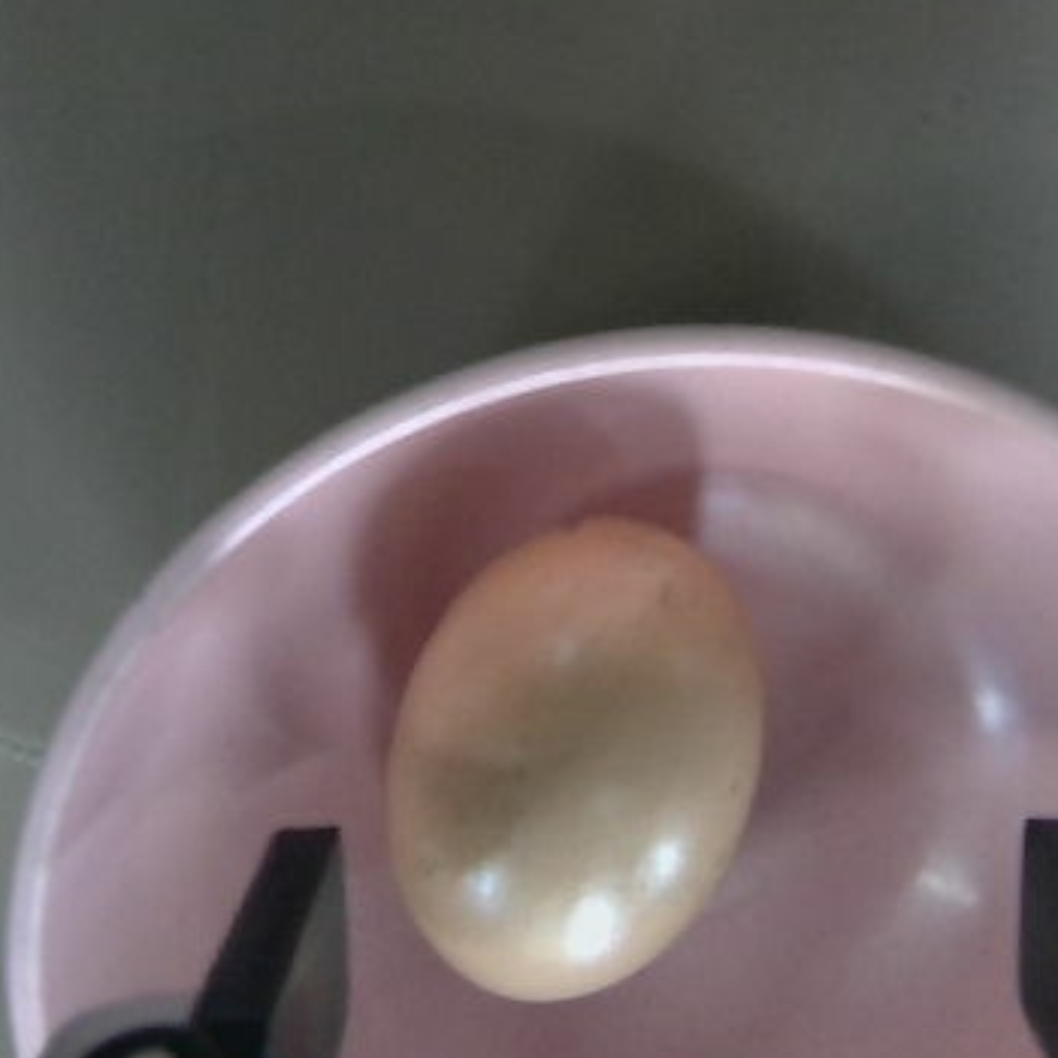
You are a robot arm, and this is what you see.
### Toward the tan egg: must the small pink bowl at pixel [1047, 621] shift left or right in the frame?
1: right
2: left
2

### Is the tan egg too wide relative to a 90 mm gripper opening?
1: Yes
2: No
2

